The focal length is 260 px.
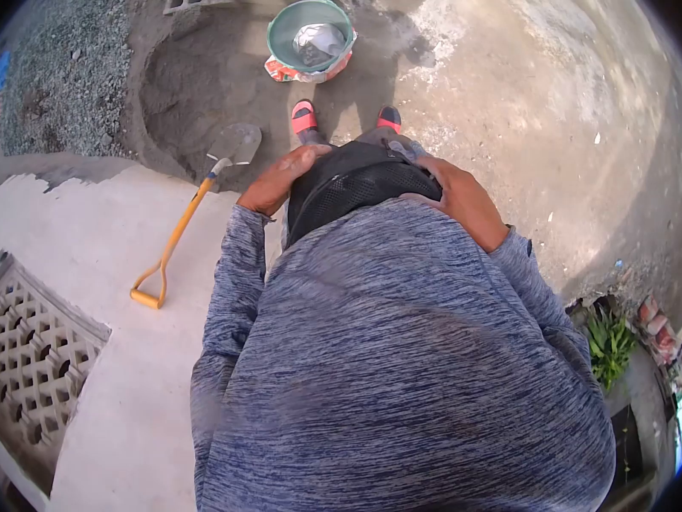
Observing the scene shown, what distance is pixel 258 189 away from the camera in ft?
1.146

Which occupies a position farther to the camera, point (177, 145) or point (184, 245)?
point (177, 145)

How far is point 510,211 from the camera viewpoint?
1.393 m

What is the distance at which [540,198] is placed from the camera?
1.288 meters

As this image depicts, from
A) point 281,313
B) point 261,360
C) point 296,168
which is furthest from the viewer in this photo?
point 296,168

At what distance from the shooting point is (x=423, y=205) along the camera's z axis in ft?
0.993

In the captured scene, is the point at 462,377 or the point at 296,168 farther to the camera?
the point at 296,168

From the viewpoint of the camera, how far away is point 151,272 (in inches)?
27.27

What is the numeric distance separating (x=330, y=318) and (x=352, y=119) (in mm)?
1171

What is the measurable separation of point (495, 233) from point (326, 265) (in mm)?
220

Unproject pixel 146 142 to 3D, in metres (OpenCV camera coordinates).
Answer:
(-1.131, -0.676, 1.118)

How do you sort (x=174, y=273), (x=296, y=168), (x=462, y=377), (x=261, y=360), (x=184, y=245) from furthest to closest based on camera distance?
(x=184, y=245) → (x=174, y=273) → (x=296, y=168) → (x=261, y=360) → (x=462, y=377)

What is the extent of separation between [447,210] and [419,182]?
0.167 ft

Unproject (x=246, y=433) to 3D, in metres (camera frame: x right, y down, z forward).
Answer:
(-0.087, 0.165, 0.192)

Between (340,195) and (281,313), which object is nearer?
(281,313)

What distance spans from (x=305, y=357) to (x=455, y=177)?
0.272 m

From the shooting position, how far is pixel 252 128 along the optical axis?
1168 millimetres

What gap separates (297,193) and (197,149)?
120.1cm

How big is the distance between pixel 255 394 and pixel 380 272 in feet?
0.604

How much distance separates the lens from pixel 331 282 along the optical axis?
31.1 centimetres

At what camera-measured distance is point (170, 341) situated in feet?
1.788

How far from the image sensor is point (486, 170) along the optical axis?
1.235 metres

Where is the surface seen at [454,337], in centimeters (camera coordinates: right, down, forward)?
(9.8, 6.9, 20.4)
